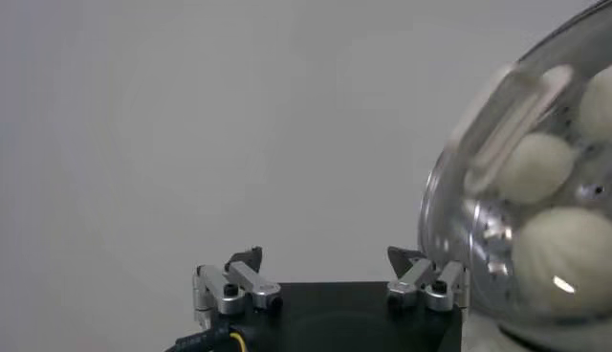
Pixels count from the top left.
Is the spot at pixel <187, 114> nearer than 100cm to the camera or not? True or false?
True

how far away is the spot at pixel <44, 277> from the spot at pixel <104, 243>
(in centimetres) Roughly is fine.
15

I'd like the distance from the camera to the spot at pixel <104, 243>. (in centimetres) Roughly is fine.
60

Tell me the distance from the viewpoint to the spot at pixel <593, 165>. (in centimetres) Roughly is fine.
28

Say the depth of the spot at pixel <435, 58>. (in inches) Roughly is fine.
21

